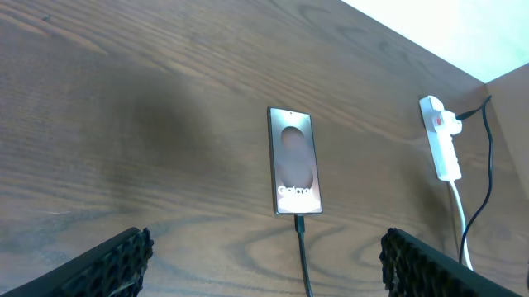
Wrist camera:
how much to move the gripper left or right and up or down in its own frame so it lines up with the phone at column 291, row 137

It's 3.8 centimetres right and 9.2 centimetres down in the gripper's frame.

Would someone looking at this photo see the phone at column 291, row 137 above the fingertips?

Yes.

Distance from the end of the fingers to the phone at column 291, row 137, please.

Estimated at 32.3 centimetres.

